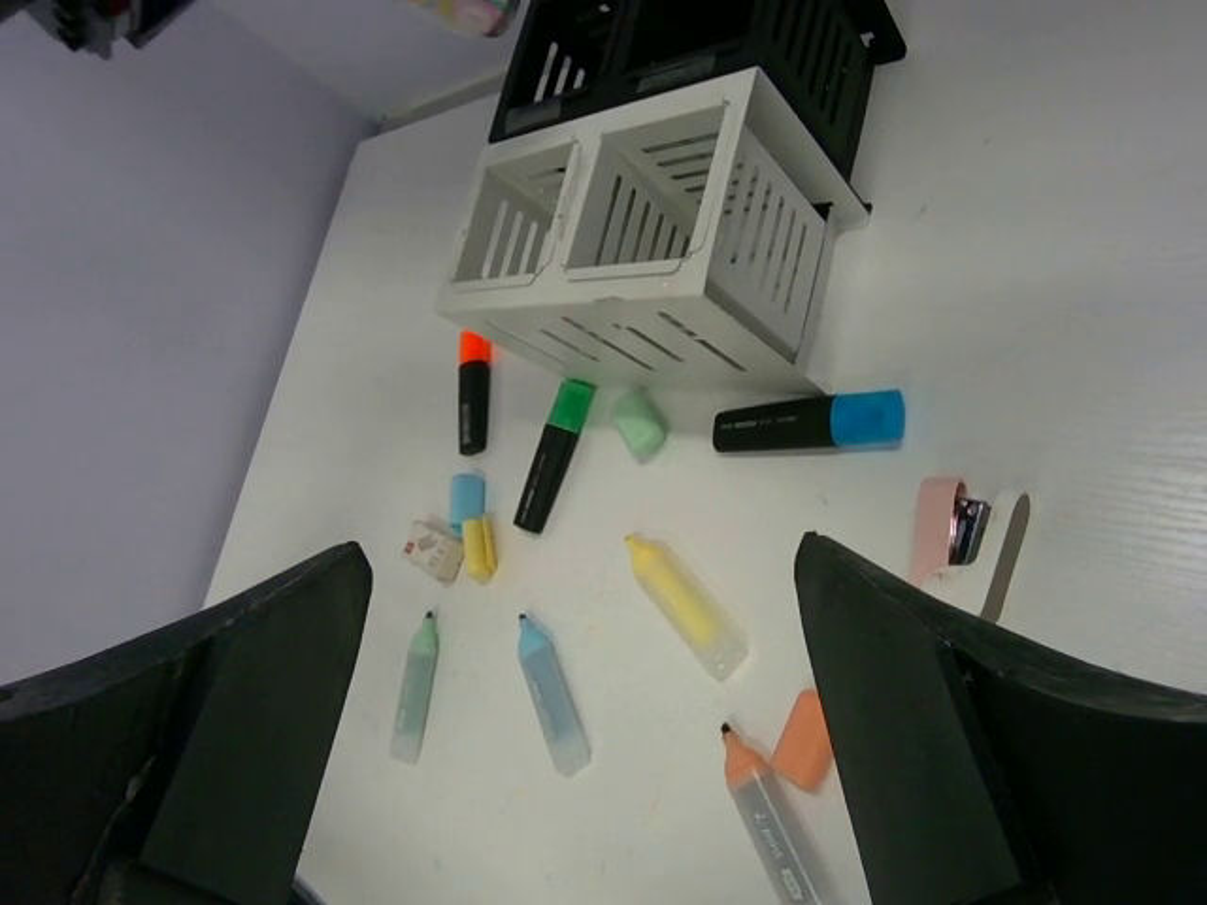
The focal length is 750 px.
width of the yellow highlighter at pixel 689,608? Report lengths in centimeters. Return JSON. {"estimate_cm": 2.5}
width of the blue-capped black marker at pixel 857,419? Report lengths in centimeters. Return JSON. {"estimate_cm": 2.6}
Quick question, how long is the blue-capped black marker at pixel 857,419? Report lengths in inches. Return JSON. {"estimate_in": 4.2}
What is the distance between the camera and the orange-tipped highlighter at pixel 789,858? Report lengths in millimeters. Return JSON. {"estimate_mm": 333}
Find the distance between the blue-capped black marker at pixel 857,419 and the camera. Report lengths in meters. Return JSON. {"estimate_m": 0.367}
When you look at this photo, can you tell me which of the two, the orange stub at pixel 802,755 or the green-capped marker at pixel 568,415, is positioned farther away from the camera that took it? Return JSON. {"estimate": "green-capped marker"}
